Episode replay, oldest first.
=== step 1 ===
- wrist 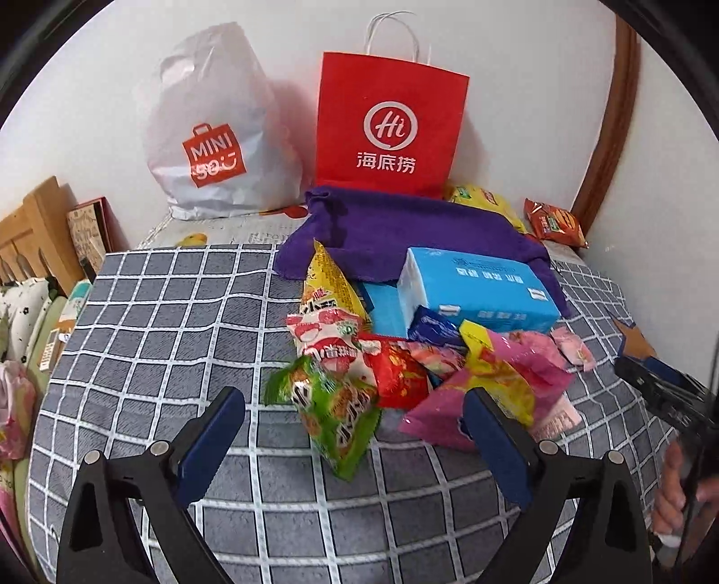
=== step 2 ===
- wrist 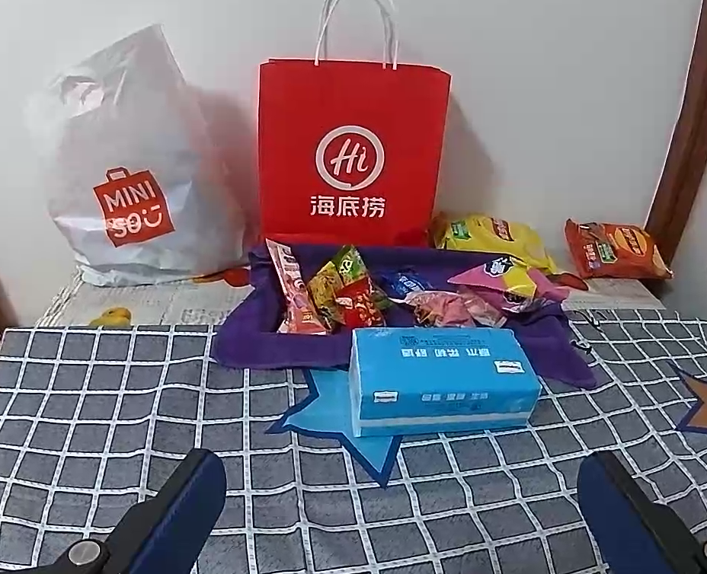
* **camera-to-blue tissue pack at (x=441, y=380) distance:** 370 mm
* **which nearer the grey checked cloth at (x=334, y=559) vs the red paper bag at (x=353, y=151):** the grey checked cloth
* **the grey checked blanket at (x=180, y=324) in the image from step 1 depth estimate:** 236 mm
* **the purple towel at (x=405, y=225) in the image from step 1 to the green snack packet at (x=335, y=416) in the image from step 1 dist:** 346 mm
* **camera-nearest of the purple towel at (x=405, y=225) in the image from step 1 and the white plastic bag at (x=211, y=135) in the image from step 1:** the white plastic bag
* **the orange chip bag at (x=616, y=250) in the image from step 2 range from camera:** 686 mm
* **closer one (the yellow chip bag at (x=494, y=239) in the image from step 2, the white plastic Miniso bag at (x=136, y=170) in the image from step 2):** the white plastic Miniso bag
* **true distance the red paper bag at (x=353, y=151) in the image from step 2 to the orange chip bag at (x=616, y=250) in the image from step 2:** 459 mm
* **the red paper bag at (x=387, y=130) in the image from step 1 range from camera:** 365 mm
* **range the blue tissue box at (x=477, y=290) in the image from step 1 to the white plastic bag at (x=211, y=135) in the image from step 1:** 399 mm
